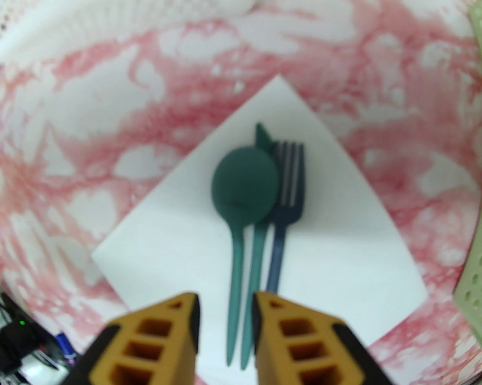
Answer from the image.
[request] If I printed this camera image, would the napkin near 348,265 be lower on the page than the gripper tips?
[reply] no
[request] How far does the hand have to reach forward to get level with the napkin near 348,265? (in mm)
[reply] 42 mm
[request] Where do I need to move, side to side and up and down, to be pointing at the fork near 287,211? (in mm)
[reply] right by 31 mm and up by 9 mm
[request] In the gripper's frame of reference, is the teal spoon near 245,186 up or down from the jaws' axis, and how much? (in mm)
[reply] up by 20 mm
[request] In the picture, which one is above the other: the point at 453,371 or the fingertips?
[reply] the fingertips
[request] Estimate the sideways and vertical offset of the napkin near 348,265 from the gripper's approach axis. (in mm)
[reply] right by 77 mm and down by 27 mm
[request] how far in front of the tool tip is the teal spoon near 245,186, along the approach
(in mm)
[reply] 62 mm
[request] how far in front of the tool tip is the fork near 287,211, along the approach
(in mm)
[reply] 53 mm
